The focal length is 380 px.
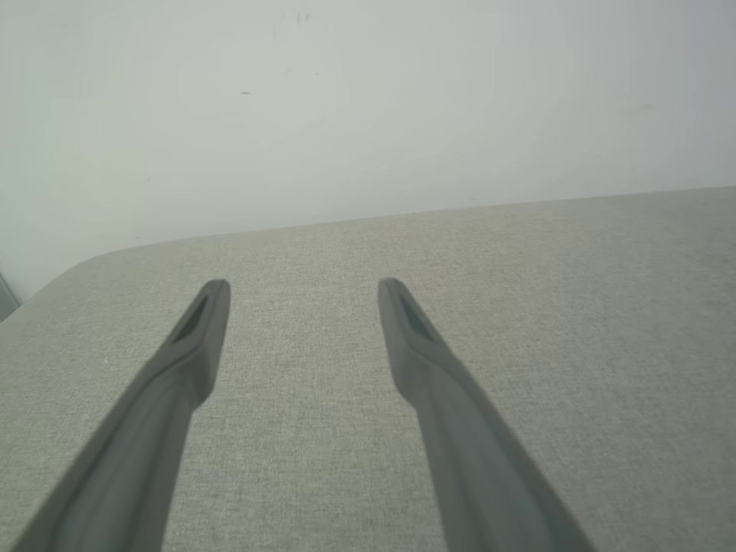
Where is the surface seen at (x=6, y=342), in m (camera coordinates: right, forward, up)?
(-0.367, 0.331, -0.069)

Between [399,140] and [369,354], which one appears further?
[399,140]

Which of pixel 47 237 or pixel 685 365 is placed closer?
pixel 685 365

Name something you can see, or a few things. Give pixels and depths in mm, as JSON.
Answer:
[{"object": "pale wall", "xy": [320, 114], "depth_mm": 604}]

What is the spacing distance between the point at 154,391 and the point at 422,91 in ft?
2.078

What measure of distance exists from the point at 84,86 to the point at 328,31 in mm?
406

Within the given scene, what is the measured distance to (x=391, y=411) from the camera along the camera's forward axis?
238mm

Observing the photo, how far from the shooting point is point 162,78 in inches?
21.58

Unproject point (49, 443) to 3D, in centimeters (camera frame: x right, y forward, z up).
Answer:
(-21.4, 22.5, -11.5)

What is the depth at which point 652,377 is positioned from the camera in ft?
0.823

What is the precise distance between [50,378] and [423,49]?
0.627 metres

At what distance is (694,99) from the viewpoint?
65.2 cm

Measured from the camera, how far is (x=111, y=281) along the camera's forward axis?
1.339 feet

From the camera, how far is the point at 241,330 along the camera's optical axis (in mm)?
305

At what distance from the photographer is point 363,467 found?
211 millimetres

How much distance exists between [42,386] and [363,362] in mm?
260

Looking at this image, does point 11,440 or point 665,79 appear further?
point 665,79

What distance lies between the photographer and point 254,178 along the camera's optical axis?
64.8 cm
